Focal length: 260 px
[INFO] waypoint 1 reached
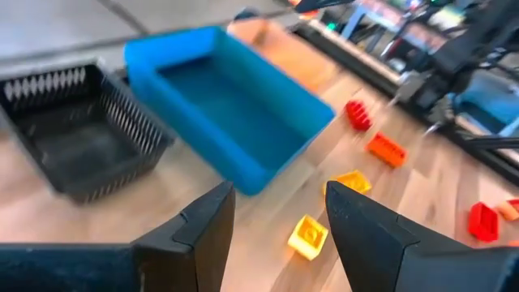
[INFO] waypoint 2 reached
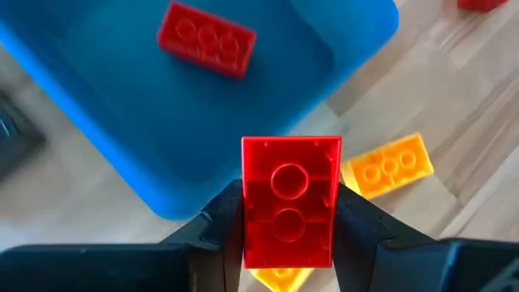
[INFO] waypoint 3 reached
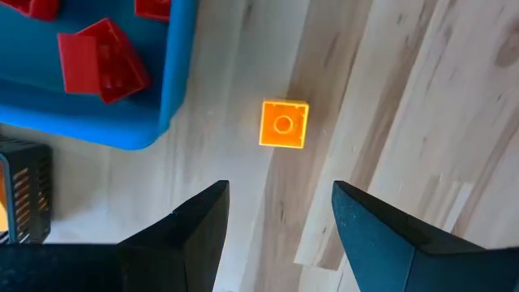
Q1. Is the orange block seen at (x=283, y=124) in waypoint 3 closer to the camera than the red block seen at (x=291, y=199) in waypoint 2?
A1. no

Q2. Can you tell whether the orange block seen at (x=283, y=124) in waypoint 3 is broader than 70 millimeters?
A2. no

